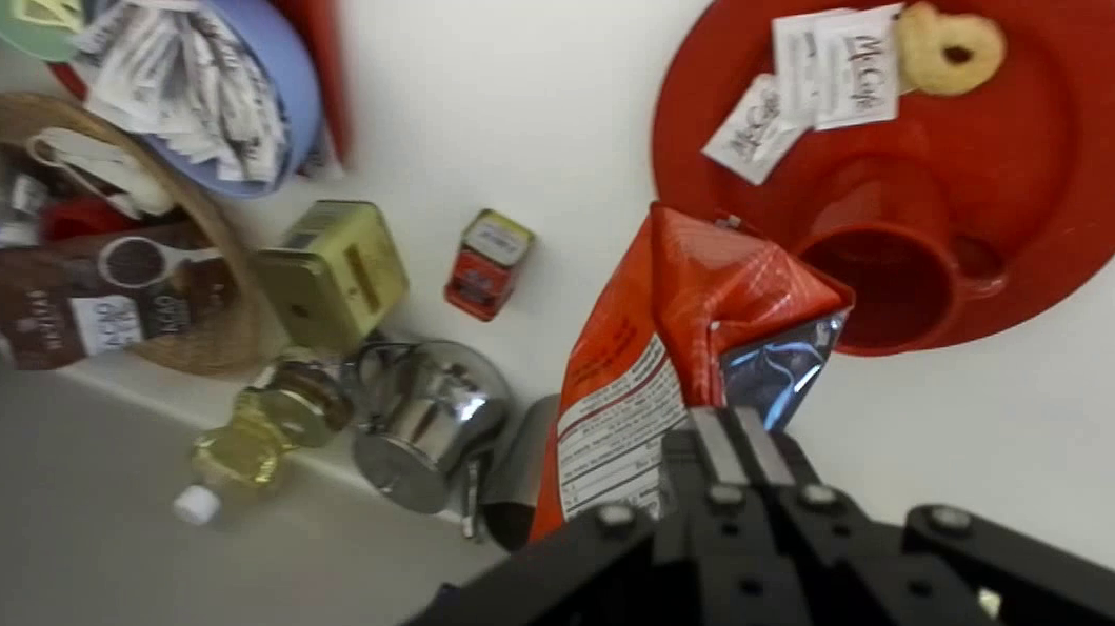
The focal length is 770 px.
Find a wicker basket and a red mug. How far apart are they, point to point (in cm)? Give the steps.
Wicker basket: pixel (215, 348), depth ~ 73.2 cm
Red mug: pixel (879, 256), depth ~ 46.4 cm
Difference in the image plane ~ 52.7 cm
Depth difference = 73.2 - 46.4 = 26.8 cm
Distance = sqrt(difference in the image plane**2 + depth difference**2) = sqrt(52.7**2 + 26.8**2) = 59.1 cm
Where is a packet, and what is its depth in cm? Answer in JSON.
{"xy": [84, 296], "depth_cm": 63.5}
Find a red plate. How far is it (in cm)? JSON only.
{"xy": [1043, 148], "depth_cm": 41.3}
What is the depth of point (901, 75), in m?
0.413
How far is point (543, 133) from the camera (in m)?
0.520
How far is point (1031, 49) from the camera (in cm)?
38.5
